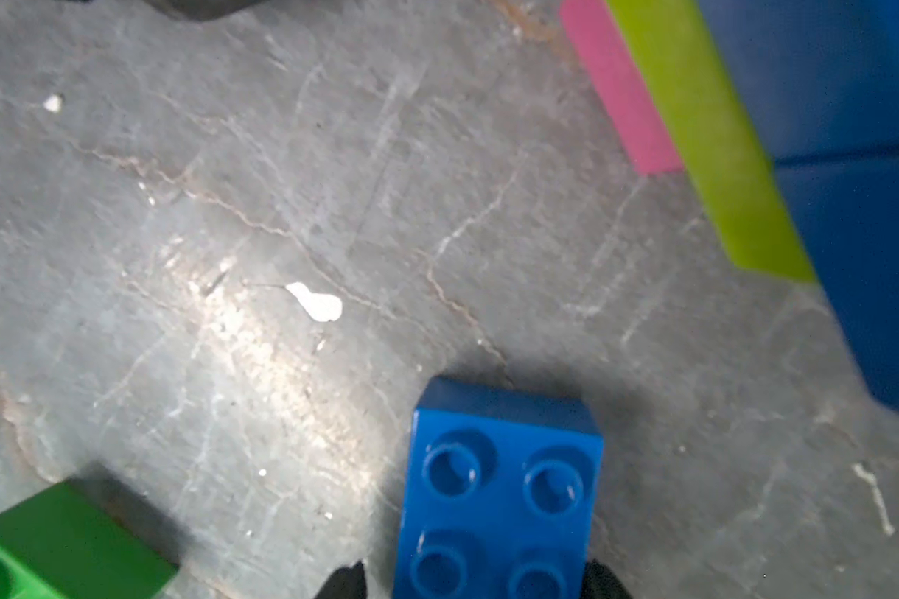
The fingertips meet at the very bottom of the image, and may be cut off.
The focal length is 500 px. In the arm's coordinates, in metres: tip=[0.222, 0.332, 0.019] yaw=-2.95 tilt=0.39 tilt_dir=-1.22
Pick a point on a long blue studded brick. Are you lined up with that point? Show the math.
Long blue studded brick: pixel (503, 480)
Where the gripper would land: (476, 591)
Offset right in the picture ≈ 0.005 m
Offset up in the picture ≈ 0.026 m
Picture right, in the arm's axes = (cos(yaw), sin(yaw)) = (cos(-2.95), sin(-2.95)) = (-0.982, -0.190)
Picture up, in the arm's axes = (-sin(yaw), cos(yaw)) = (0.190, -0.982)
Move = offset right × picture right + offset up × picture up = 0.005 × (-0.982, -0.190) + 0.026 × (0.190, -0.982) = (0.000, -0.026) m
Goal = tip + move = (0.222, 0.332) + (0.000, -0.026) = (0.222, 0.306) m
Length of the move = √(0.000² + (-0.026)²) = 0.026 m
Lined up (within 0.02 m)? 0.026 ≥ 0.02, so no
